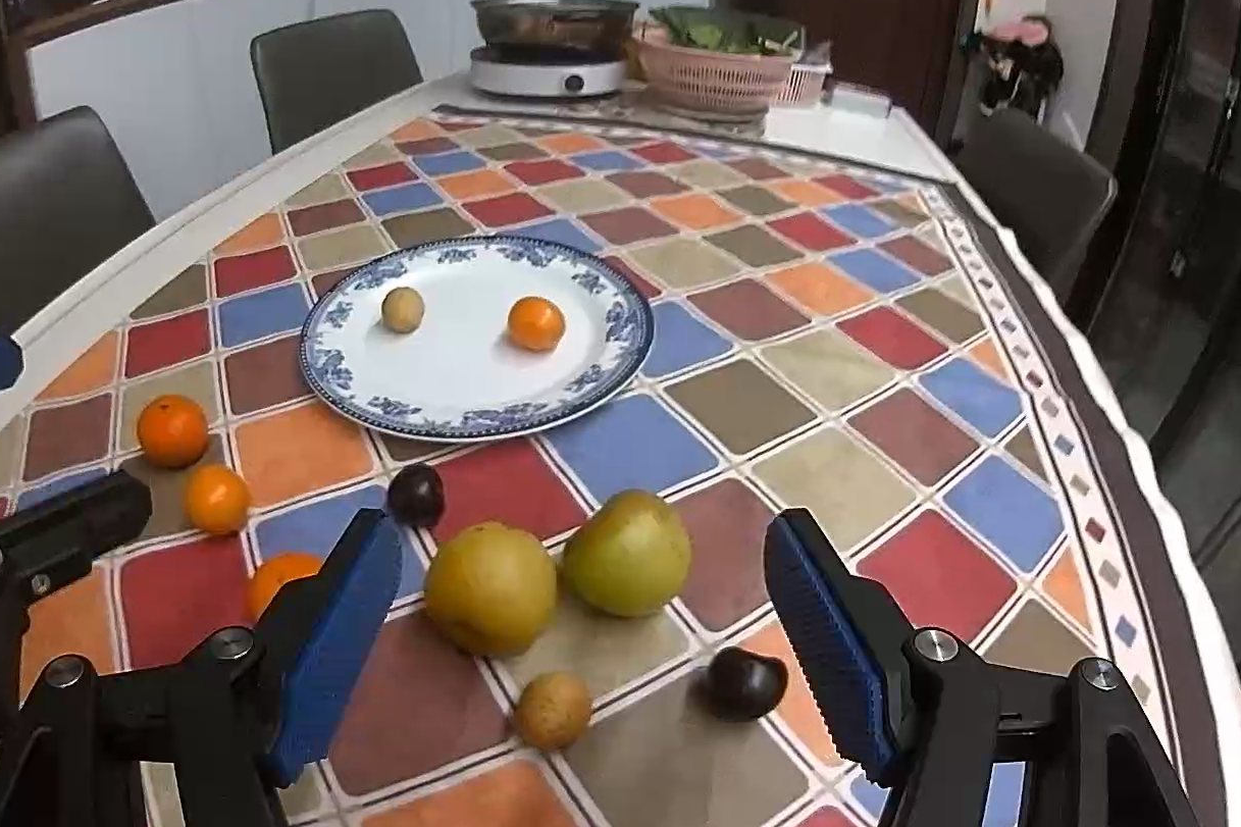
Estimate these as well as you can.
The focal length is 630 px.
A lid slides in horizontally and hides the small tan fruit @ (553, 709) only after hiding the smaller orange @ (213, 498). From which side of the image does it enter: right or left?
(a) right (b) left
b

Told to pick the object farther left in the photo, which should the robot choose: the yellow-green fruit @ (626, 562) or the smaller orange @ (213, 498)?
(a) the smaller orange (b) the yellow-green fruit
a

